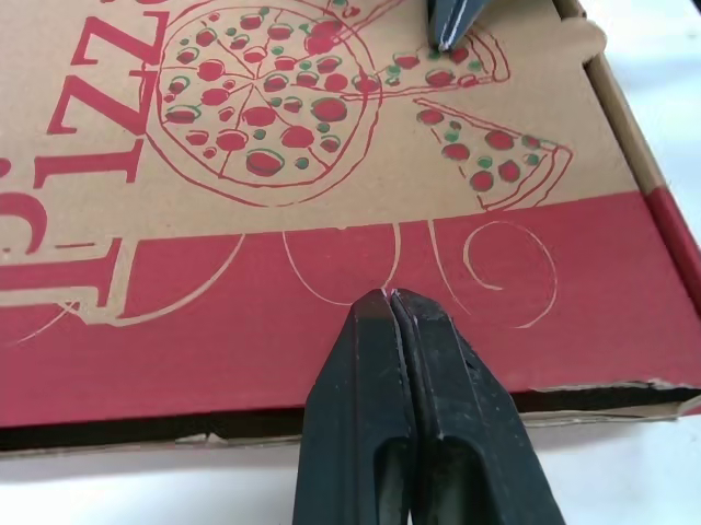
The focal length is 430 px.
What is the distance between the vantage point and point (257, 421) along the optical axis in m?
0.093

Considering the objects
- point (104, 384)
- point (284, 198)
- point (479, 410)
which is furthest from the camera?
point (284, 198)

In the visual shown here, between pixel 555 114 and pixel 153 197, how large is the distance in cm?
11.9

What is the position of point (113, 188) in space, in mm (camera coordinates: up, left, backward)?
(22, 69, -124)

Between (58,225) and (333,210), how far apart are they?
3.01 inches

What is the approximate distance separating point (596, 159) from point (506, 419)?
0.087m

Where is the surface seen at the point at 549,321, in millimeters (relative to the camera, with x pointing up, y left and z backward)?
(-13, -44, -96)

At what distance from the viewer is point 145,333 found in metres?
0.099

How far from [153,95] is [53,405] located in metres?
0.100

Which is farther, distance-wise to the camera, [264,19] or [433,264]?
[264,19]

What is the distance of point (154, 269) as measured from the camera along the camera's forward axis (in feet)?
0.355

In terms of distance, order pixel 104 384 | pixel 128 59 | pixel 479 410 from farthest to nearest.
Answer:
pixel 128 59 → pixel 104 384 → pixel 479 410

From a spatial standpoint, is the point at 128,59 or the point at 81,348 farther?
the point at 128,59

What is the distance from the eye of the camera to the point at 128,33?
0.156 metres

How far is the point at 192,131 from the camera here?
133 millimetres

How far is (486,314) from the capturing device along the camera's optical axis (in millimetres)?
98

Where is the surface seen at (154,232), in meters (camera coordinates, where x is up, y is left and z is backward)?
(0.008, 0.053, -0.116)

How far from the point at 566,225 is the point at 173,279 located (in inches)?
3.90

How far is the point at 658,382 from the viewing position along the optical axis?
0.087 metres

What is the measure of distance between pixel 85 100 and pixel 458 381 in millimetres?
148

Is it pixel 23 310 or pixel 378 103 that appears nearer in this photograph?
pixel 23 310

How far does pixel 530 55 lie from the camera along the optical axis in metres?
0.141

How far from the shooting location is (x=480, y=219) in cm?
11.1
